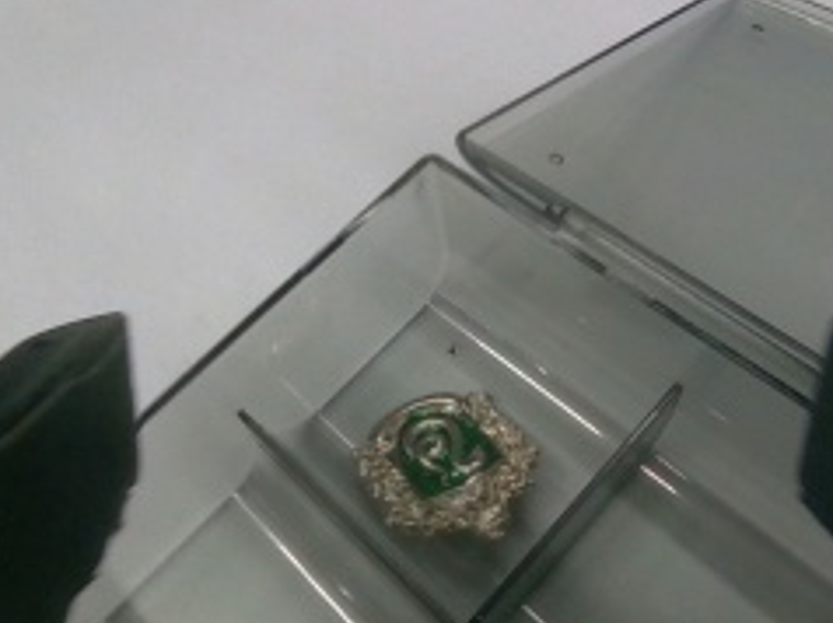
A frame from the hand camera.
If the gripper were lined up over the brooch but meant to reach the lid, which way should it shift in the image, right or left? right
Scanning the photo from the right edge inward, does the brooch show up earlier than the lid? no
